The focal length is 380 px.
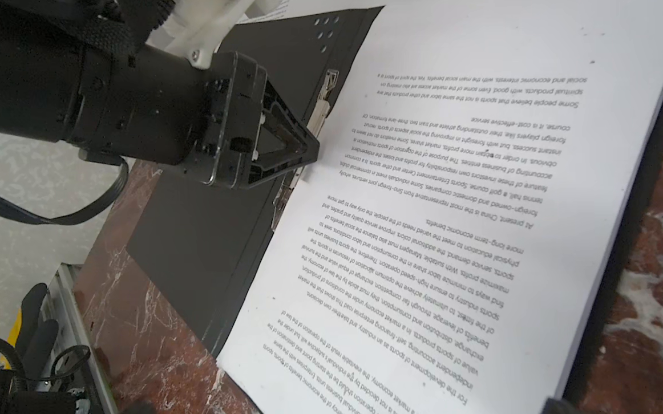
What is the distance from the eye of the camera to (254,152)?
21.8cm

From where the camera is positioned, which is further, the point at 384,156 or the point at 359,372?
the point at 384,156

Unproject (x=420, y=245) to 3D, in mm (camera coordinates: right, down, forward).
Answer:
(52, 21, 224)

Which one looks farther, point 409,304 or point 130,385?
point 130,385

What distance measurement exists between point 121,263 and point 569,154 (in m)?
0.495

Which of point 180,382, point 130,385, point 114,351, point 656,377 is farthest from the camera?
point 114,351

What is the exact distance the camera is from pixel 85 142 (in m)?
0.184

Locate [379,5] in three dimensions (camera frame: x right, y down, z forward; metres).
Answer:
(0.042, -0.162, 0.327)

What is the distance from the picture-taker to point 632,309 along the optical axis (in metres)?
0.154

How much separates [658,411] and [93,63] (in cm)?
26.5

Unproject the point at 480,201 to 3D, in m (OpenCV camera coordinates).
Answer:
(0.081, -0.003, 0.209)

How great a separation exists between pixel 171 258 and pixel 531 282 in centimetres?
35.0

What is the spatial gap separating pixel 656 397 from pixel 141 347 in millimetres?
405

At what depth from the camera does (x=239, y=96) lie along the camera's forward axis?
0.661 feet

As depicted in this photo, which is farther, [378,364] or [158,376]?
[158,376]

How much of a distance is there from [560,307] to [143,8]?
209mm

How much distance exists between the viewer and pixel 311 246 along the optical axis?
0.281 meters

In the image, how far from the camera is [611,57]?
0.188 m

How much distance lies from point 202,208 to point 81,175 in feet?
1.161

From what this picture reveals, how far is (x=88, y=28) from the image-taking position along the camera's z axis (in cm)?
15.9

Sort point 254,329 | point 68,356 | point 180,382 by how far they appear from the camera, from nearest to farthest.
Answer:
1. point 254,329
2. point 180,382
3. point 68,356

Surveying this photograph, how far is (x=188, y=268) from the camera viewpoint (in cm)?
38.2

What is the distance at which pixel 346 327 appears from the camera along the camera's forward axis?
0.239 meters
